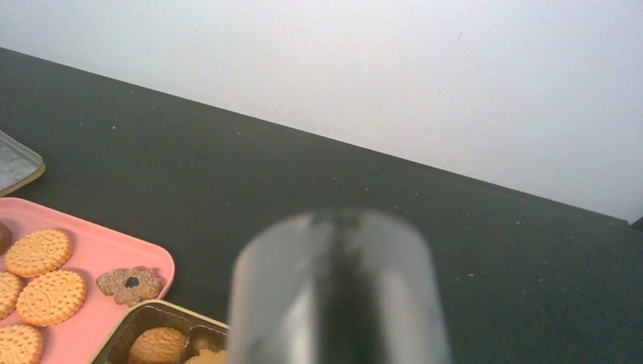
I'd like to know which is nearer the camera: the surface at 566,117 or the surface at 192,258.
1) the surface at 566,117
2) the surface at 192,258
2) the surface at 192,258
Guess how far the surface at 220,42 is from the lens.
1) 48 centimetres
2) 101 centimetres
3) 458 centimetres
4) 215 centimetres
1) 48 centimetres
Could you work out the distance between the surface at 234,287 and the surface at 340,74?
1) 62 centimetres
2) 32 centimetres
2) 32 centimetres
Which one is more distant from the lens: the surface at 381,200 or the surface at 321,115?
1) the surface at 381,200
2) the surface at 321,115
2) the surface at 321,115
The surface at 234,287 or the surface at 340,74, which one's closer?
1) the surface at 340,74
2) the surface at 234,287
2) the surface at 234,287
